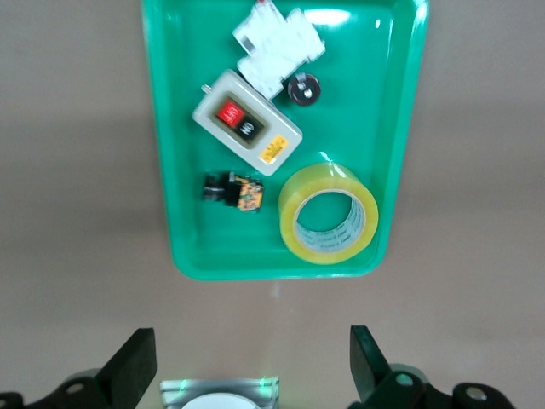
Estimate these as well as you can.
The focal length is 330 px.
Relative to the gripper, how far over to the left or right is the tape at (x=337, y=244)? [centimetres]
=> right 8.2
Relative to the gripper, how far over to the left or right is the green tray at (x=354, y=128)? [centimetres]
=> right 9.7
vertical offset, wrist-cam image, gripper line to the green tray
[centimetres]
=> up 13.2
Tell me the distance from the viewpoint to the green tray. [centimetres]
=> 35.9
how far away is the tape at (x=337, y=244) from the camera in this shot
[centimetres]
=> 38.0
